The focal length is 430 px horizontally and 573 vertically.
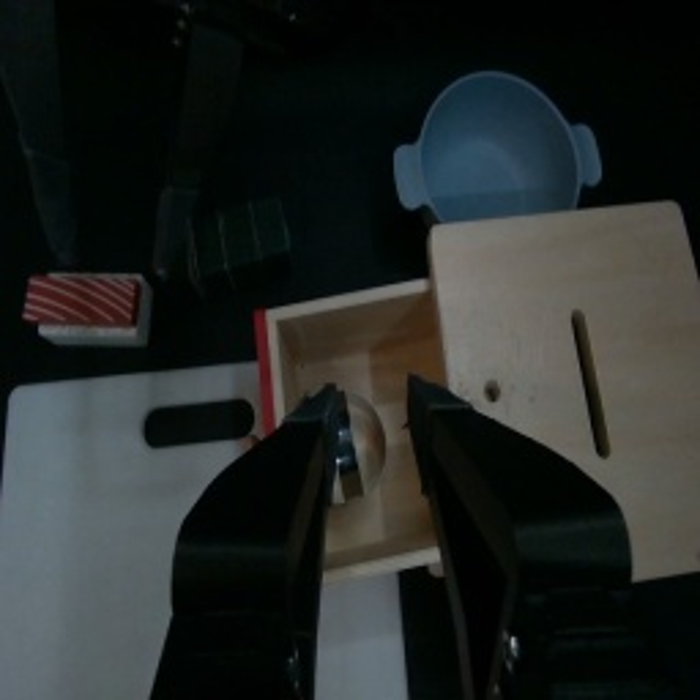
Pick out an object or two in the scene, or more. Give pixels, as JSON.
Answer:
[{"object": "wooden box", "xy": [561, 343]}]

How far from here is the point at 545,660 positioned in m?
0.07

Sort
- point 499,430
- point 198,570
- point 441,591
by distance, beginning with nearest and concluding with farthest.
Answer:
point 198,570, point 499,430, point 441,591

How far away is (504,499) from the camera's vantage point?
0.08 m

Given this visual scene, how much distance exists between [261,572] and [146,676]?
0.27 meters

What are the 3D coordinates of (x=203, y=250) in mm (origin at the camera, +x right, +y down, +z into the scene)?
(-105, -54, 308)

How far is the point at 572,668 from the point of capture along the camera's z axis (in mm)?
64

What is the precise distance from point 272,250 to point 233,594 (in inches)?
10.06

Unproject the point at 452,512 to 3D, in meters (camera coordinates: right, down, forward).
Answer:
(0.027, 0.032, 0.113)

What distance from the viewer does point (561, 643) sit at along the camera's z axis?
66 mm

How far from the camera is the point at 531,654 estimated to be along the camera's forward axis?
67 millimetres

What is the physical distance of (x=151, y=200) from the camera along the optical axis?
0.35 metres

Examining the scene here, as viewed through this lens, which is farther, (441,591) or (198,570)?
(441,591)

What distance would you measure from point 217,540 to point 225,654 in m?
0.01

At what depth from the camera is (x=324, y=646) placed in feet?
0.93

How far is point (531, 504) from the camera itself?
0.246 ft

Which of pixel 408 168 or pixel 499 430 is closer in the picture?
pixel 499 430
